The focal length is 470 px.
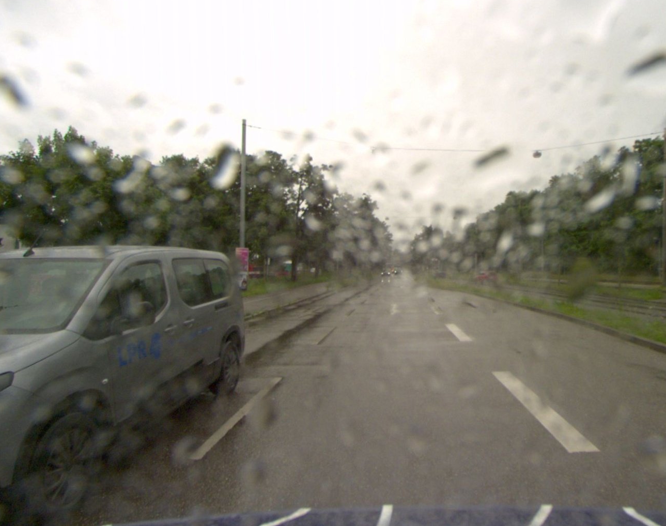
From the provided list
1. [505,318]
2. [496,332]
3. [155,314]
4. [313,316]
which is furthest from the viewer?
[313,316]

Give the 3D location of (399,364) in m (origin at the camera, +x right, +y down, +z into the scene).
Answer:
(1.18, 1.74, 7.98)

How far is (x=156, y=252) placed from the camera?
3937 centimetres

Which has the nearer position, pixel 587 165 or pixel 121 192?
pixel 121 192

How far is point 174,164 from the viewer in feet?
121

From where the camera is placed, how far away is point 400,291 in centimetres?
3245

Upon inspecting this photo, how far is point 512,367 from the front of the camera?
7355 mm

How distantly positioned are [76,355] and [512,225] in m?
46.1

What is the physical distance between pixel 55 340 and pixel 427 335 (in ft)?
29.8

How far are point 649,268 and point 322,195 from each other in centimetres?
4104

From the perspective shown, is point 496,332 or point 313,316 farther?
point 313,316

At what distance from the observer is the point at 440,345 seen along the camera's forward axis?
9656 mm

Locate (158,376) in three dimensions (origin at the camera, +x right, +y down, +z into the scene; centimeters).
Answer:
(-148, 99, 429)

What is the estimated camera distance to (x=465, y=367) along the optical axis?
7514mm

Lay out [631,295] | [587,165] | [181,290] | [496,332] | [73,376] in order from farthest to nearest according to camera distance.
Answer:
[587,165]
[631,295]
[496,332]
[181,290]
[73,376]

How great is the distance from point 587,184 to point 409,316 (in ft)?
226

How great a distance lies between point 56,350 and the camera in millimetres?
3274

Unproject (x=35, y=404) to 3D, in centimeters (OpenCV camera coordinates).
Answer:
(-171, 82, 296)

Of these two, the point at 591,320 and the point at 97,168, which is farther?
the point at 97,168

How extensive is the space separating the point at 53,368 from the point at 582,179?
272 ft

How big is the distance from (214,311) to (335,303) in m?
17.9

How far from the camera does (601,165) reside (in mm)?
68274

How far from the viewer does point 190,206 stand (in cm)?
3553
